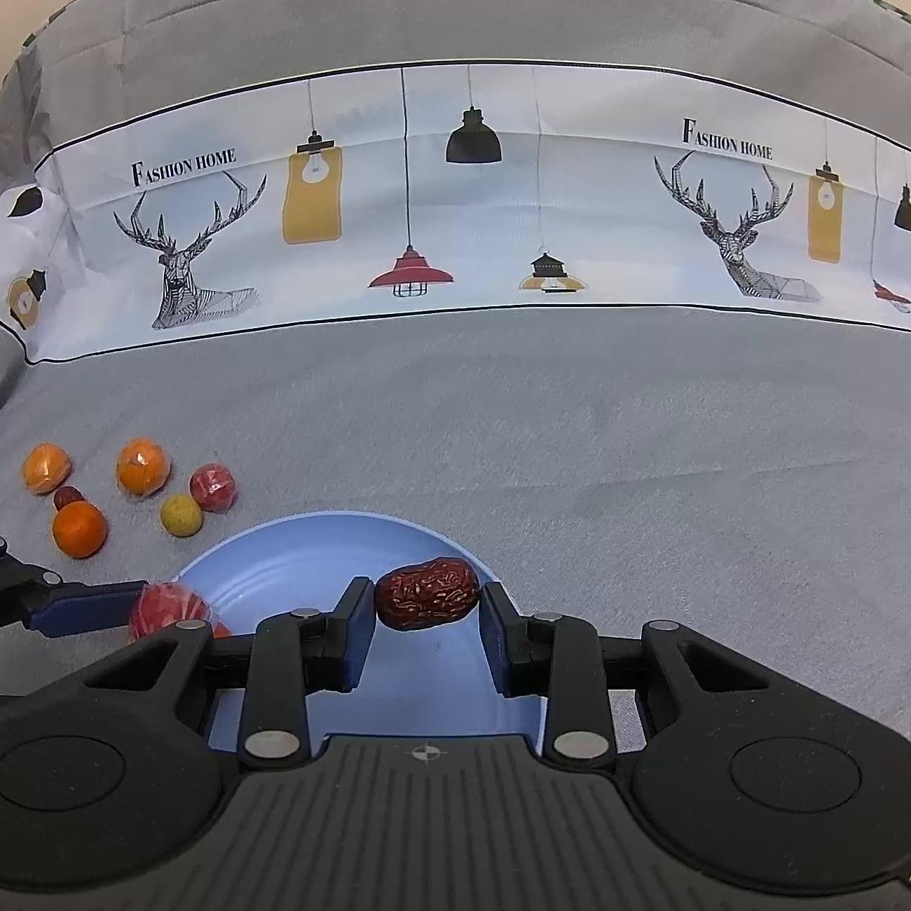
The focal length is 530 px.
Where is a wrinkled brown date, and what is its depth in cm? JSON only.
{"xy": [434, 593], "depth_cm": 13.8}
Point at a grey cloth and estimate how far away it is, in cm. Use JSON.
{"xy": [776, 485], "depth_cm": 28.8}
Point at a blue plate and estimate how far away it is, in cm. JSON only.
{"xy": [426, 681], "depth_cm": 22.6}
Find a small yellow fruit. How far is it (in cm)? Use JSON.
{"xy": [181, 514], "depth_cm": 29.1}
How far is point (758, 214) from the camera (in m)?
0.470
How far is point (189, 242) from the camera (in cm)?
50.3
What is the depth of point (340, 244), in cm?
49.4
